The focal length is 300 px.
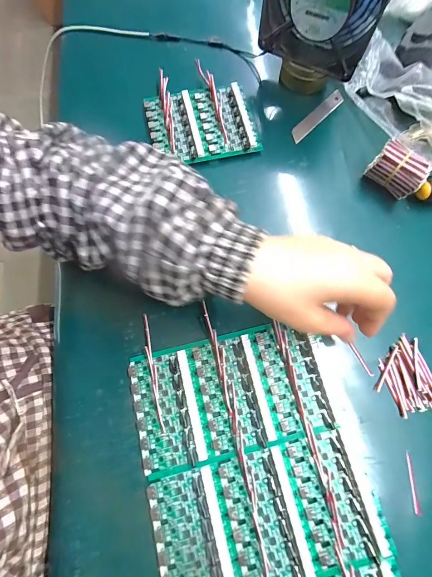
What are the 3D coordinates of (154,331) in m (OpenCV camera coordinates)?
(-0.062, 0.043, 0.299)

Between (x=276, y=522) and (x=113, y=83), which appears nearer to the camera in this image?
(x=276, y=522)

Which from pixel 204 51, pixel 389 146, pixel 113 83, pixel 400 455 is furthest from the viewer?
pixel 113 83

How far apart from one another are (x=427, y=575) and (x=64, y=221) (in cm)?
40.0

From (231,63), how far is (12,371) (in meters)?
0.50

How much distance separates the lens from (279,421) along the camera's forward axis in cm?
27.4

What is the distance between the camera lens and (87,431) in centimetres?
27.5

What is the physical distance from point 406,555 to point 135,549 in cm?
22.1

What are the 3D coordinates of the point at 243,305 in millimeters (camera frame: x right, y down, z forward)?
(28, 17, 307)

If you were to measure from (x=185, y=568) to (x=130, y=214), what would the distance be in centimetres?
28.4

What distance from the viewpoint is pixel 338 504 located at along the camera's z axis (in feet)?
0.83

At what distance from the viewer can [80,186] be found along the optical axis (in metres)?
0.22

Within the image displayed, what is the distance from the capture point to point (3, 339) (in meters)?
0.33

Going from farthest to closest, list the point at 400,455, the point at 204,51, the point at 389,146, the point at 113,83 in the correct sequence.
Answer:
the point at 113,83, the point at 204,51, the point at 389,146, the point at 400,455

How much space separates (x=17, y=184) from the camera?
0.714ft

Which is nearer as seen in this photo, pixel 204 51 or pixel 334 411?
pixel 334 411

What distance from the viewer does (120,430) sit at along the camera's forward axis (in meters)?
0.28

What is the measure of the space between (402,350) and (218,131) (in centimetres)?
31.1

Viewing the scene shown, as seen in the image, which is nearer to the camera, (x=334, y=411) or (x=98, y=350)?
(x=334, y=411)

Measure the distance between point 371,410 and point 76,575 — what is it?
28.6 cm

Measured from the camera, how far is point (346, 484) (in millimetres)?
258

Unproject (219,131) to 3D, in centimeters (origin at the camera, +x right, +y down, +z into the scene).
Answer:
(0.4, -18.6, 35.7)

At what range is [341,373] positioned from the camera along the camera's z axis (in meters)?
0.29
